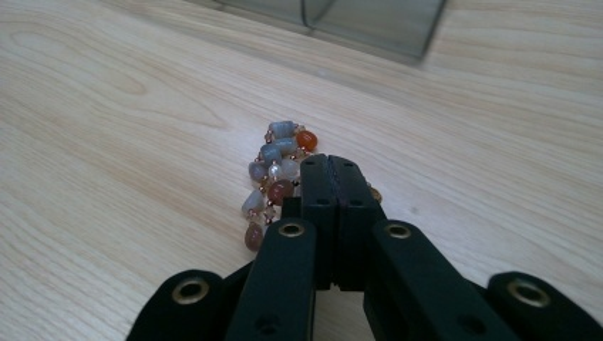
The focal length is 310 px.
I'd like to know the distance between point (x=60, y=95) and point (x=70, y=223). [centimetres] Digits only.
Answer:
7.4
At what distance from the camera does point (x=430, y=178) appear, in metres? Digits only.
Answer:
0.119
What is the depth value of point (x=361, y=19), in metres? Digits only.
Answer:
0.170
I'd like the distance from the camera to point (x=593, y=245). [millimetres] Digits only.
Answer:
104
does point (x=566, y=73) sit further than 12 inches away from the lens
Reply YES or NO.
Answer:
NO
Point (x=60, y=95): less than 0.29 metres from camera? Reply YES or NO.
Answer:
YES
